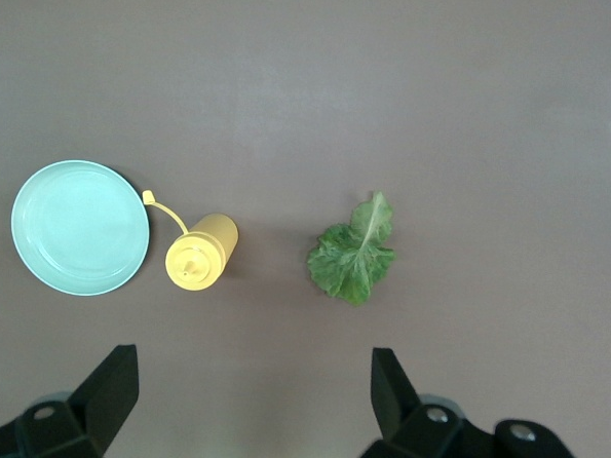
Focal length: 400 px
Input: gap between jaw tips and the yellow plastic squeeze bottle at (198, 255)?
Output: 27.4 centimeters
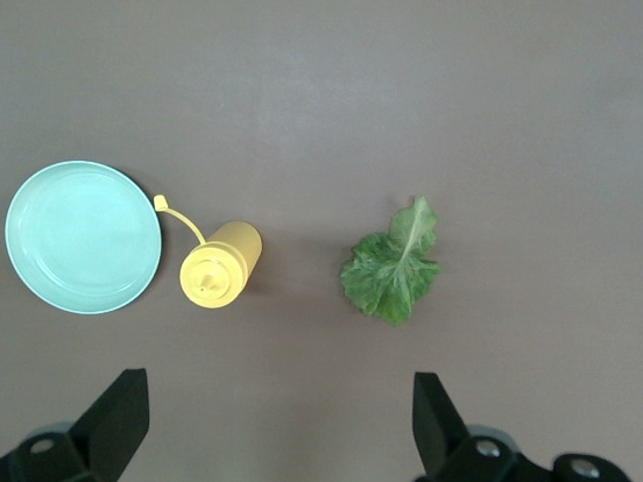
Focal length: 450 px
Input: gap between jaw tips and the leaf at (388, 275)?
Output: 43.4 centimeters
